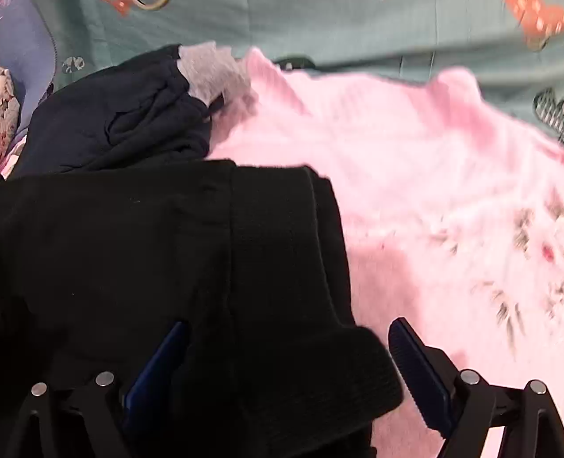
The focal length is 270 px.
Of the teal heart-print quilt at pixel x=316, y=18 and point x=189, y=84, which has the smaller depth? Point x=189, y=84.
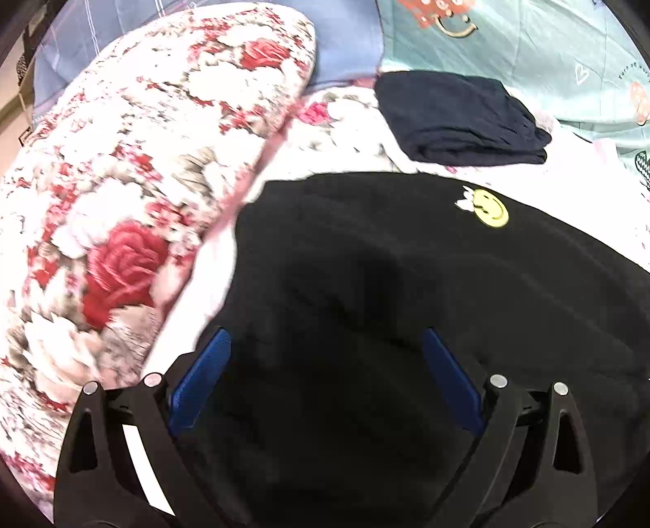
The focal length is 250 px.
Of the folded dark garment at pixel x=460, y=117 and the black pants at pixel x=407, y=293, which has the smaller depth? The black pants.
